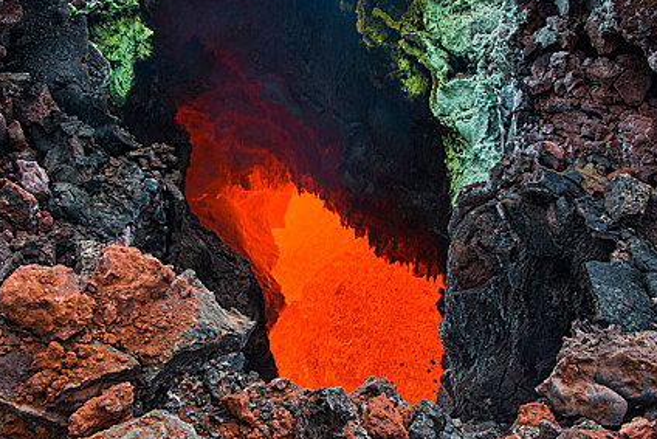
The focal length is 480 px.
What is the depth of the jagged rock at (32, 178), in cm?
363.9
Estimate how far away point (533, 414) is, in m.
2.902
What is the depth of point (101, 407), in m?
2.064
